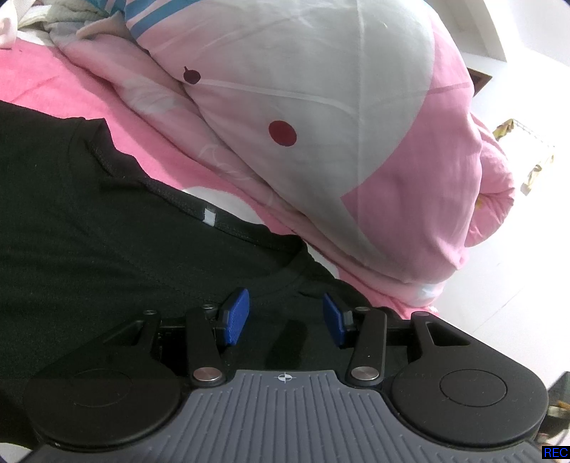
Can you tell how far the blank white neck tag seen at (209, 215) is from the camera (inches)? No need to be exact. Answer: Around 7 inches.
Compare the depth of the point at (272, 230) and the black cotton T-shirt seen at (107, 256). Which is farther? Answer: The point at (272, 230).
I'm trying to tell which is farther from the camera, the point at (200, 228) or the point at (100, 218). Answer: The point at (200, 228).
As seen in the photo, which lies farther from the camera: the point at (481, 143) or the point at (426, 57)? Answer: The point at (481, 143).
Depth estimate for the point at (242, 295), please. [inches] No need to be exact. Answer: Around 5 inches.
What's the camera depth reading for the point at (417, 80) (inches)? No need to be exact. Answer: Around 5 inches.
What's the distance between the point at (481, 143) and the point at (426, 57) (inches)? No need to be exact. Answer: Around 3 inches.
